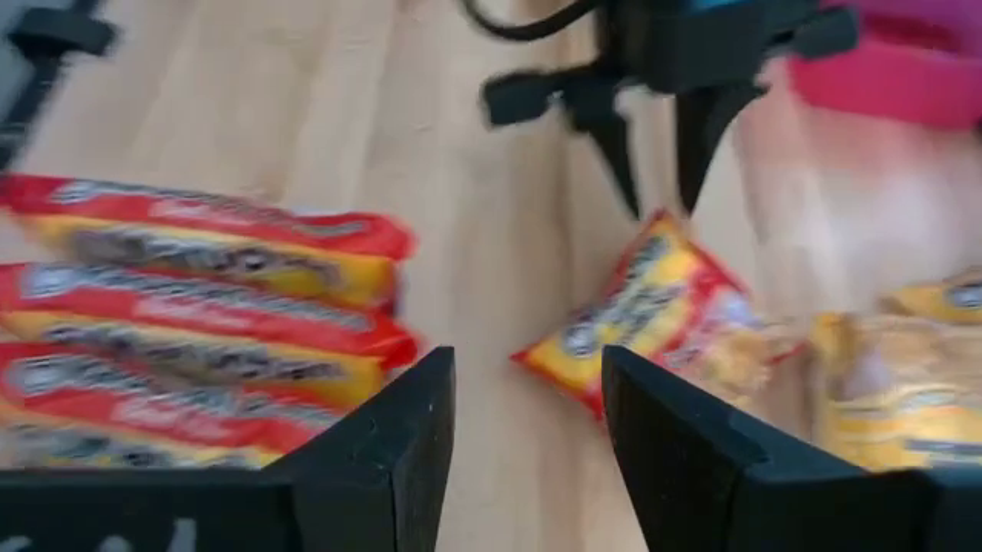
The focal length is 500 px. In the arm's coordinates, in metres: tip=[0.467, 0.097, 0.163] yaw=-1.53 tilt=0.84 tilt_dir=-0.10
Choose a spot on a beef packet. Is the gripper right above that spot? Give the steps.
Beef packet: pixel (94, 414)
Spot straight below the gripper: (457, 459)
Error right in the picture: about -0.117 m
Error up in the picture: about -0.003 m
Picture right, in the arm's axes = (cos(yaw), sin(yaw)) = (cos(-1.53), sin(-1.53)) = (0.041, -0.999)
Picture up, in the arm's axes = (-sin(yaw), cos(yaw)) = (0.999, 0.041)
Move = error right * picture right + error up * picture up = -0.117 * (0.041, -0.999) + (-0.003) * (0.999, 0.041) = (-0.008, 0.117) m
New position = tip + move = (0.467, 0.097) + (-0.008, 0.117) = (0.459, 0.214) m
Distance to move = sqrt((-0.008)^2 + 0.117^2) = 0.117 m
Lined up (within 0.02 m)? 0.117 >= 0.02, so no
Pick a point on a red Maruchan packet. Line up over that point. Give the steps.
Red Maruchan packet: pixel (138, 227)
Spot straight below the gripper: (457, 459)
Error right in the picture: about -0.121 m
Error up in the picture: about 0.058 m
Picture right, in the arm's axes = (cos(yaw), sin(yaw)) = (cos(-1.53), sin(-1.53)) = (0.041, -0.999)
Picture up, in the arm's axes = (-sin(yaw), cos(yaw)) = (0.999, 0.041)
Move = error right * picture right + error up * picture up = -0.121 * (0.041, -0.999) + 0.058 * (0.999, 0.041) = (0.053, 0.123) m
New position = tip + move = (0.467, 0.097) + (0.053, 0.123) = (0.520, 0.220) m
Distance to move = sqrt(0.053^2 + 0.123^2) = 0.134 m
Already lined up (within 0.02 m)? 0.134 >= 0.02, so no
